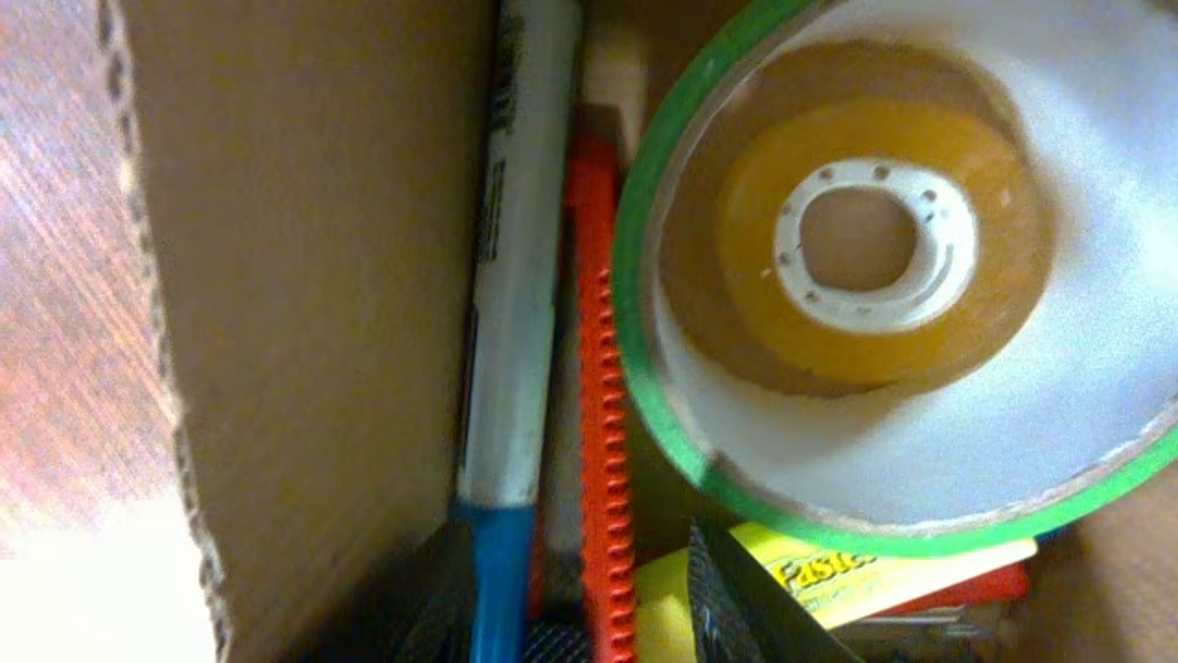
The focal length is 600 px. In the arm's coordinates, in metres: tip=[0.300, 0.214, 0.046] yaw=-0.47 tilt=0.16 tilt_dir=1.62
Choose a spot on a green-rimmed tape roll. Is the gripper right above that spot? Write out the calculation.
Green-rimmed tape roll: pixel (1131, 463)
Spot straight below the gripper: (602, 406)
Gap right in the image: about 0.100 m
Gap up in the image: about 0.007 m (measured in the arm's xy plane; from this camera angle, the point appears below the landing spot)
Image right, in the arm's axes = (cos(yaw), sin(yaw)) = (cos(-0.47), sin(-0.47)) = (0.892, -0.453)
Image up, in the arm's axes = (-sin(yaw), cos(yaw)) = (0.453, 0.892)
Move = gap right * image right + gap up * image up = 0.100 * (0.892, -0.453) + 0.007 * (0.453, 0.892) = (0.092, -0.039) m
Goal = tip + move = (0.300, 0.214) + (0.092, -0.039) = (0.392, 0.175) m
Distance to move = sqrt(0.092^2 + (-0.039)^2) = 0.100 m
Lined up (within 0.02 m)? 0.100 >= 0.02, so no
